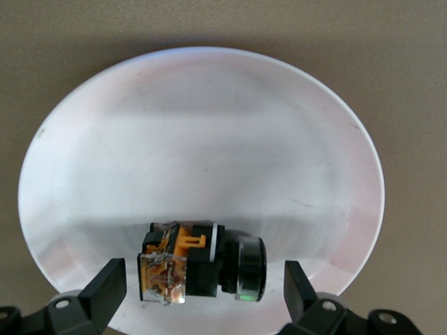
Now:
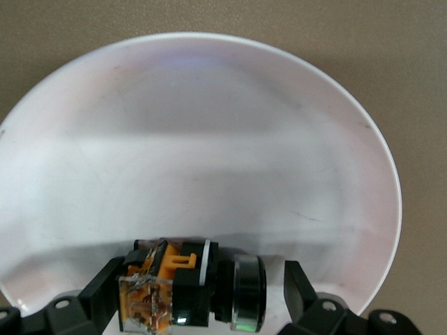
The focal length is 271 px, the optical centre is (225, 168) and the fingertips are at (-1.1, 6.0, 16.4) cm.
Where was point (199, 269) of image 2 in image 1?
[209, 248]
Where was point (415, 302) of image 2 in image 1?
[397, 278]
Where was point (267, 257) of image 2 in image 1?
[268, 237]
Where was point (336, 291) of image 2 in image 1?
[328, 268]
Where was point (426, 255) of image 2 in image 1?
[406, 237]
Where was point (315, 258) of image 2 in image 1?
[309, 240]
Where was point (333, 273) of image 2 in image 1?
[325, 252]
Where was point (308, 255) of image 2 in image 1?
[303, 237]
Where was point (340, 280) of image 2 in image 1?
[331, 258]
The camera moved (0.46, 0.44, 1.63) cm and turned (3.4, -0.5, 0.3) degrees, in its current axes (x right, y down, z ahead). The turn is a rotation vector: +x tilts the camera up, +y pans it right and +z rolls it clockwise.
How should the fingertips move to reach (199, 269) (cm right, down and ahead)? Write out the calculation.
In image 1: (209, 248)
Lens distortion: small
Corrected for the turn = (209, 248) rotated by (-3.4, 0.5, -0.3) degrees = (212, 266)
Disparity in x = 212 - 199 = 13 px
Pixels from centre = 212 - 225 = -13 px
Depth = (focal length · move right - pixels from centre · move ahead) / disparity = (271 · 0.46 - (-13) · 1.63) / 13 = (124.66 - (-21.19)) / 13 = 145.85 / 13 = 11.2 cm
Right of the camera = (x - centre x) · depth / focal length = (199 - 225) · 11.2 / 271 = -1.1 cm
Down from the camera = (y - centre y) · depth / focal length = (269 - 168) · 11.2 / 271 = 4.2 cm
From the fingertips = (right, down, depth) - fingertips = (-1.1, 4.2, 11.2) - (-1.1, 6.0, 16.4) = (0.0, -1.8, -5.2) cm
Between the fingers? no
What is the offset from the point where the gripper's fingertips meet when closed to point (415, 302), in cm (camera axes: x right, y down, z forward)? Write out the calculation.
In image 1: (397, 278)
Lens distortion: small
Corrected for the turn = (397, 278) rotated by (-3.4, 0.5, -0.3) degrees = (406, 297)
Disparity in x = 406 - 415 = -9 px, too small to triangulate
Depth ≈ 16.6 cm
Right of the camera ≈ 11.8 cm
Down from the camera ≈ 8.3 cm
From the fingertips = (right, down, depth) - fingertips = (11.8, 8.3, 16.6) - (-1.1, 6.0, 16.4) = (12.9, 2.3, 0.2) cm
Between the fingers? no
